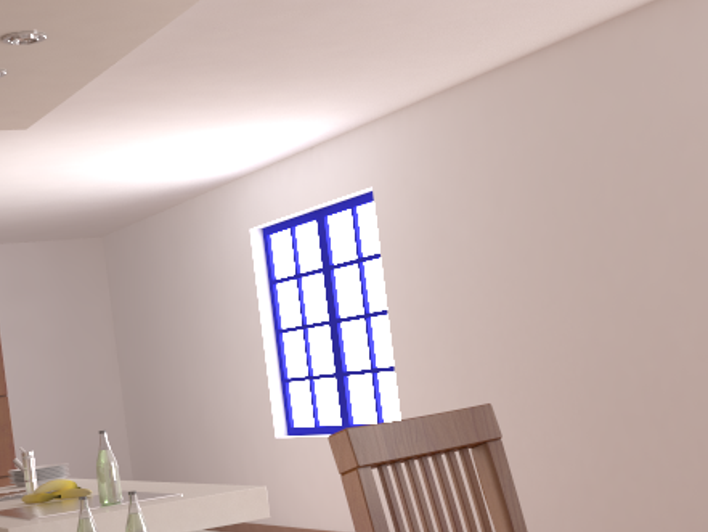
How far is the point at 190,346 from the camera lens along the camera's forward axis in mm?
10856

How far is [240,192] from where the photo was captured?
32.3 ft

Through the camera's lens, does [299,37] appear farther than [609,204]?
No

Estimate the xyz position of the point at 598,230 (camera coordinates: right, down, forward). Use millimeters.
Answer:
(1109, -158, 6502)

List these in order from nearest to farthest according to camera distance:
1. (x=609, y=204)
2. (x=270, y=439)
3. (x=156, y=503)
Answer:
(x=156, y=503), (x=609, y=204), (x=270, y=439)

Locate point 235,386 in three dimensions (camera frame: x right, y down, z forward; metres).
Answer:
(-0.85, 0.86, 10.18)

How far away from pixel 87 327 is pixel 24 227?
1461 millimetres

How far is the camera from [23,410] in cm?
1187

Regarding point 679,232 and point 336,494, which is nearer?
point 679,232

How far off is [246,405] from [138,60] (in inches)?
175

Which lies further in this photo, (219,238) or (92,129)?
(219,238)

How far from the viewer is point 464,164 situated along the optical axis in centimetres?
741

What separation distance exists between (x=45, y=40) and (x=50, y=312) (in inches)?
293

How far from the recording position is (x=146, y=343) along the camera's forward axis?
459 inches

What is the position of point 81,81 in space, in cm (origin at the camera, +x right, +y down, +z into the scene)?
(-106, -71, 559)

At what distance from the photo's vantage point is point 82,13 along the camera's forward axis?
4.63 m

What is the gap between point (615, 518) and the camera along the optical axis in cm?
652

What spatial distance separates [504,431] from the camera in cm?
726

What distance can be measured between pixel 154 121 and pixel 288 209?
199 cm

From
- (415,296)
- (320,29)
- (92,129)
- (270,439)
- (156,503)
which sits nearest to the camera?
(156,503)

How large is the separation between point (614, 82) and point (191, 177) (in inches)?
152

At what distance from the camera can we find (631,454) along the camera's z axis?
639 centimetres

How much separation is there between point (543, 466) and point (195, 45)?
270 centimetres
